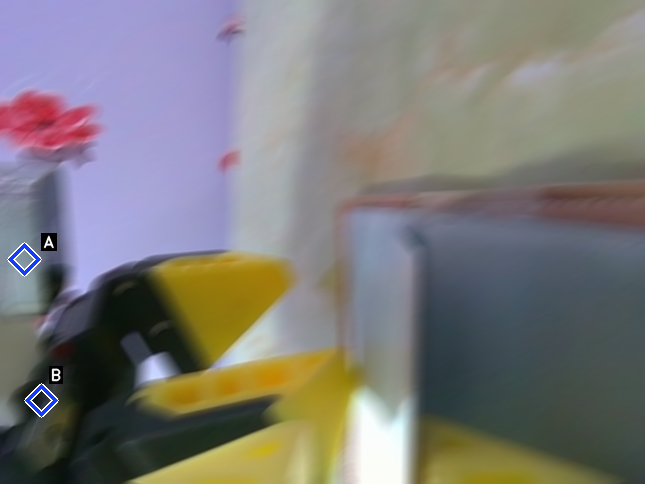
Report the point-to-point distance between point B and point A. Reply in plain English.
That's roughly 1.9 in.
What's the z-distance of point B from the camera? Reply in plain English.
Looks like 6.4 in.
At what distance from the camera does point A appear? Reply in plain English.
Point A sits about 5.9 in away.
